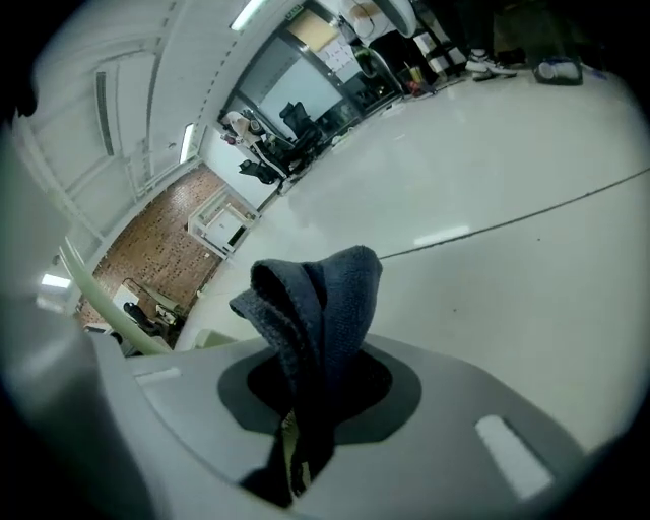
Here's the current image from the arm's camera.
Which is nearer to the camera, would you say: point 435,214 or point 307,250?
Point 435,214.
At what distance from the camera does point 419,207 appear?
18.6 cm.
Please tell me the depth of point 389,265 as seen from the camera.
16.7 cm.
